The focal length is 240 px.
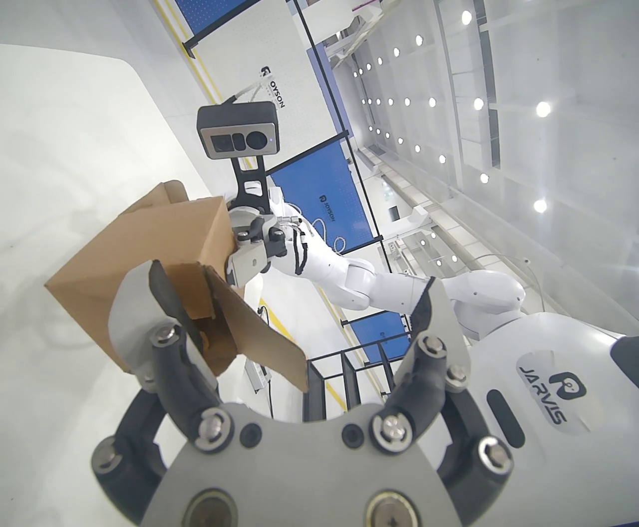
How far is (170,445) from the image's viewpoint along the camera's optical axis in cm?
29.0

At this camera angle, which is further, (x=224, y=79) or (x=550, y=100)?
(x=550, y=100)

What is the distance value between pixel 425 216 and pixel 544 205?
233.1cm

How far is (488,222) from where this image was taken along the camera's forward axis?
4.409m

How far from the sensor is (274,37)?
2130mm

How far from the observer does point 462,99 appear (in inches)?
155.94

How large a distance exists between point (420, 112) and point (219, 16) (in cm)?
446.8

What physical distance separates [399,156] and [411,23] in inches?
107.91

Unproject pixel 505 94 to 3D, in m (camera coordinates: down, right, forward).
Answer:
(-2.555, 2.951, 3.243)

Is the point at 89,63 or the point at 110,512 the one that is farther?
the point at 89,63

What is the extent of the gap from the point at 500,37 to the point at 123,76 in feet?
15.882

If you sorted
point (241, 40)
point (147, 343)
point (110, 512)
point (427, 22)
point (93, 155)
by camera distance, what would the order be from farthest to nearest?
point (427, 22) > point (241, 40) > point (93, 155) > point (110, 512) > point (147, 343)

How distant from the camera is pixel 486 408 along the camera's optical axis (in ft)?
0.979

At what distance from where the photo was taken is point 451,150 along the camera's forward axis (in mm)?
4672

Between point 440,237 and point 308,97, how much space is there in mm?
4481

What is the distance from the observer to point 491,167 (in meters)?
4.042

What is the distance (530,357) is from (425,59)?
594.2 cm

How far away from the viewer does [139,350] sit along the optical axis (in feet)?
0.238

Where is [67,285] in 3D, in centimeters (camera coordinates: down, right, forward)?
(0.9, -12.0, 11.3)

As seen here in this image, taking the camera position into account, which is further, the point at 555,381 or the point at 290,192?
the point at 290,192

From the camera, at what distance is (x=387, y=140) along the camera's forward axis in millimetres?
6382

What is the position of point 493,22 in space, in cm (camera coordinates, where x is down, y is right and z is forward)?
(-338.6, 260.6, 287.9)

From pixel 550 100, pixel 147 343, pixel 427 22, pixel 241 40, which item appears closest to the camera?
pixel 147 343
